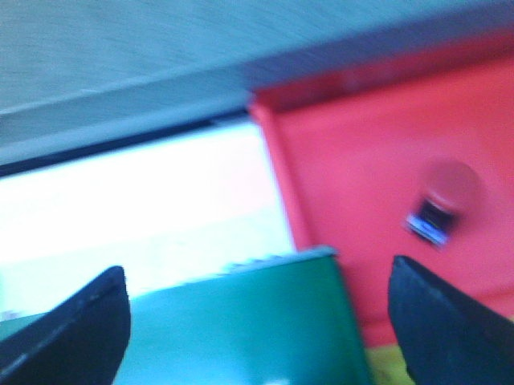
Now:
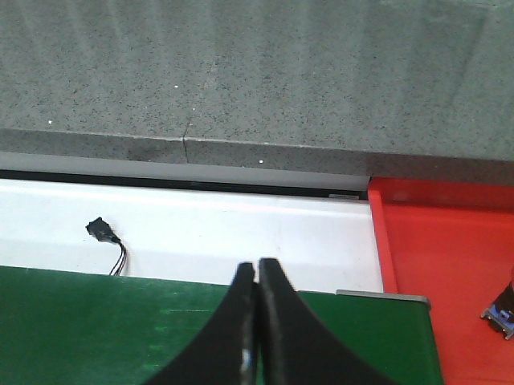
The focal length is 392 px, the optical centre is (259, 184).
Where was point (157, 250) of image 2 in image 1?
[14, 257]
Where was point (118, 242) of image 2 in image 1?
out of view
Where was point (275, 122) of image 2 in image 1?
[101, 51]
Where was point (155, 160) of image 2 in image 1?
out of view
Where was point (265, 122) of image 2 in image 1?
[88, 55]
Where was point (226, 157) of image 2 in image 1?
[53, 119]
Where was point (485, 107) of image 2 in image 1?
out of view
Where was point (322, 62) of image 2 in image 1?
out of view
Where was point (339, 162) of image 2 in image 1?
[197, 85]
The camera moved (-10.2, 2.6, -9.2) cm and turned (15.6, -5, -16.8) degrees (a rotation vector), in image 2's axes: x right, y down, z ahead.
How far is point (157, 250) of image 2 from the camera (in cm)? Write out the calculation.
In image 1: (14, 257)
Lens distortion: small
Without the rotation = (14, 257) rotated by (-15.6, 5, 16.8) degrees = (19, 294)
Disparity in x = 19 - 157 = -138 px
Pixels from centre = 19 - 259 = -240 px
Depth = (focal length * move right - pixels from centre * move ahead) / disparity = (392 * (-10.2) - (-240) * (-9.2)) / (-138) = (-3998.4 - 2208) / (-138) = -6206.4 / (-138) = 45.0 cm
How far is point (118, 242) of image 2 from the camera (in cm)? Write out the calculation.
In image 1: out of view, so can't triangulate
Depth by eye ≈ 46.1 cm
